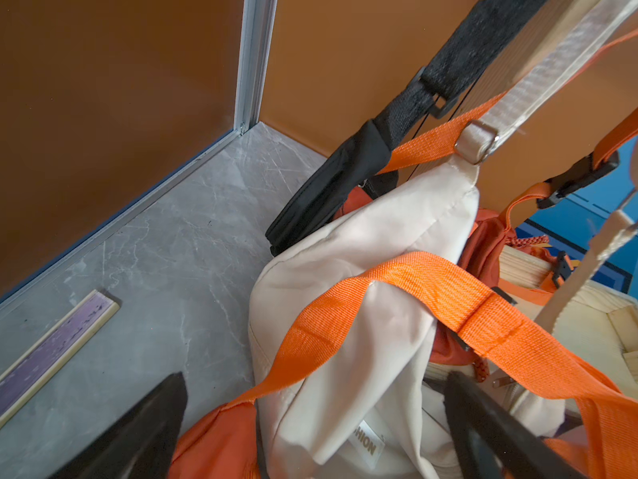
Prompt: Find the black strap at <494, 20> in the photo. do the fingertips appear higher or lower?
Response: lower

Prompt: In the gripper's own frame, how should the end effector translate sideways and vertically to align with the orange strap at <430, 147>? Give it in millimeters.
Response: right 92 mm, then up 49 mm

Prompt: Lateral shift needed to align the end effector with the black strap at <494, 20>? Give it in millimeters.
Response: right 90 mm

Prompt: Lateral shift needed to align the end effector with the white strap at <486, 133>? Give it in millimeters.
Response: right 109 mm

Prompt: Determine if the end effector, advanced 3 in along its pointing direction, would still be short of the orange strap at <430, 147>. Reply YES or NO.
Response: YES

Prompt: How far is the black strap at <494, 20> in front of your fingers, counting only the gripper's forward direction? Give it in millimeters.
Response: 104 mm

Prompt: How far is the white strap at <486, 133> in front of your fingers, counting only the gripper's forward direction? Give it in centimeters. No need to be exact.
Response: 12 cm

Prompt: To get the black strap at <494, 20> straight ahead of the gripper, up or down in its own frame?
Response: up

